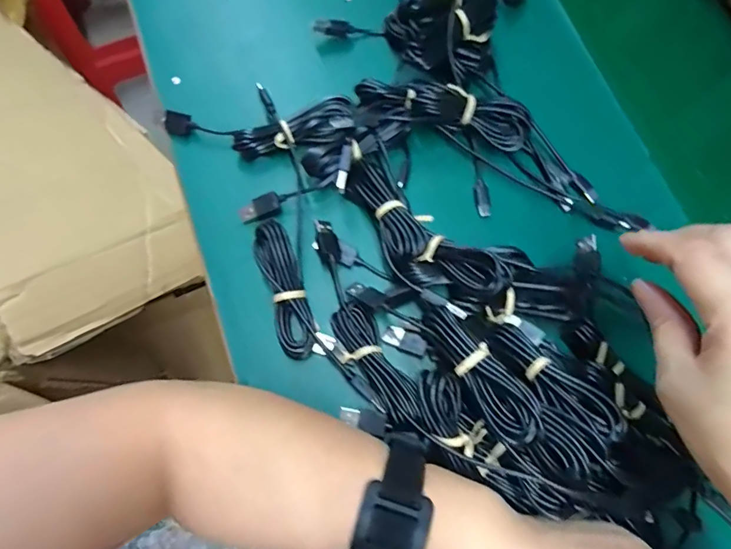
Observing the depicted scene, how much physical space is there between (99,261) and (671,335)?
14.30 inches

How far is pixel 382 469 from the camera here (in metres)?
0.24

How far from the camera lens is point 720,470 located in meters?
0.17

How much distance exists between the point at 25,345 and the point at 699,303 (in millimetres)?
369

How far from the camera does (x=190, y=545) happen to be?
36.5 centimetres

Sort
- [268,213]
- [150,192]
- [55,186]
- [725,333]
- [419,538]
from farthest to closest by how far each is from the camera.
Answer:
1. [150,192]
2. [55,186]
3. [268,213]
4. [419,538]
5. [725,333]

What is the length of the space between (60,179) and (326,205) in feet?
0.73

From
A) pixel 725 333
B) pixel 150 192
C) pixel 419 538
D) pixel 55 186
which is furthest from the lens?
pixel 150 192

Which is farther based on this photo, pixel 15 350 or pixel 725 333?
pixel 15 350

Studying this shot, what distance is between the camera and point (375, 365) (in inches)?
11.10

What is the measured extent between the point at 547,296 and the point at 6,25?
0.55m

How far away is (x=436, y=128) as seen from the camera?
0.34 meters

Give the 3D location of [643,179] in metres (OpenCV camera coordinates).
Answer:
(0.260, -0.089, 0.422)

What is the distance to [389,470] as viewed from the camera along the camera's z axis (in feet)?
0.78

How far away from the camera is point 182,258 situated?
1.242 feet

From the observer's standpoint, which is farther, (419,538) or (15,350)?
(15,350)

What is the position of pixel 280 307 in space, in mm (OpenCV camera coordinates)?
(-56, 22, 299)

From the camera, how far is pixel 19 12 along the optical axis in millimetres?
718

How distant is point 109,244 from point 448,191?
0.872 feet

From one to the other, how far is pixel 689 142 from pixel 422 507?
470 mm

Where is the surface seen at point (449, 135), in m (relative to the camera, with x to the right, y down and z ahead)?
(0.063, -0.105, 0.340)

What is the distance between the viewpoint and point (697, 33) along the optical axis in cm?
43.6

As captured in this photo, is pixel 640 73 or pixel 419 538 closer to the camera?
pixel 419 538
